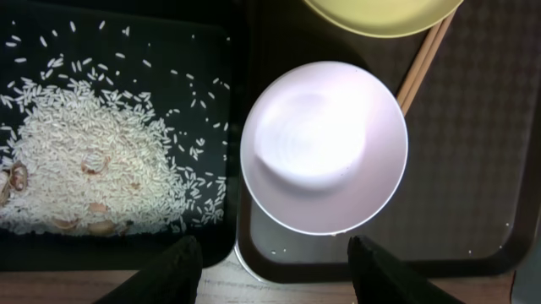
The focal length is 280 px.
If I'm looking through this camera, how far away is the white bowl at pixel <325, 144> (inches)? Roughly is fine. 9 in.
closest to cam between the surface at <337, 20> and the surface at <479, 165>? The surface at <337, 20>.
I want to know how far the black tray at pixel <169, 34> is from the camera. I need it in inches. Roughly is fine. 8 in.
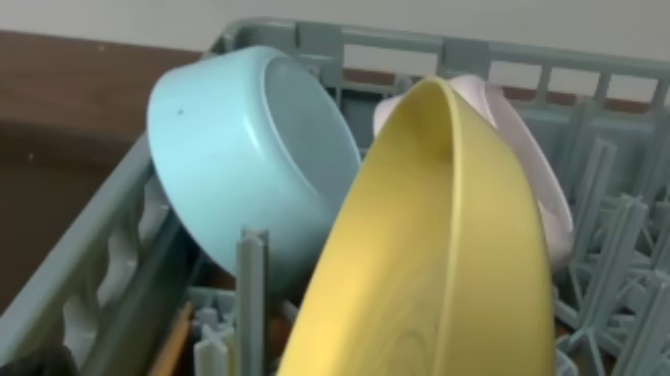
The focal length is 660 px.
If I'm looking through this camera, how far away is the surface at <251, 173> (inches)? Roughly is fine. 11 in.
closest to cam between the surface at <21, 66> and the surface at <375, 94>? The surface at <375, 94>.
I want to know how far the surface at <235, 185> is from the camera. I need it in inches. Roughly is fine. 11 in.
